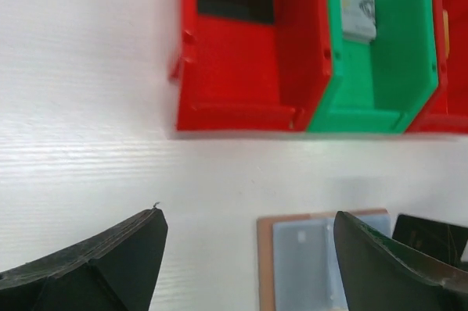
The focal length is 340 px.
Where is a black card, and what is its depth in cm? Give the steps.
Pixel: (432, 237)
Edge pixels: (396, 223), (465, 248)
Span in pixels = √((465 - 396)² + (248 - 223)²) = 73 px
Real span ≈ 5.3 cm
Depth = focal length · real span / span in pixels = 340 · 5.3 / 73 = 24.7 cm
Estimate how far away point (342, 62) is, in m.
0.280
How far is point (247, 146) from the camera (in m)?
0.327
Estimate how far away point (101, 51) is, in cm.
28.0
